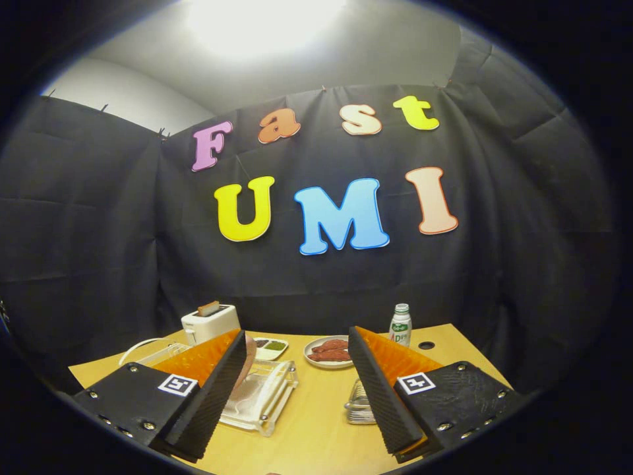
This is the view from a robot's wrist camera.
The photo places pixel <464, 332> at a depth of 28 in.
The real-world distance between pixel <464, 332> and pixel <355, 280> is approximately 23 in.
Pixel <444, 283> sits 29 in from the camera.
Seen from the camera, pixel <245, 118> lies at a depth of 41 in.
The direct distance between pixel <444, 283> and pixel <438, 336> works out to 10 in.
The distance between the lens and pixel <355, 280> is 33 in.
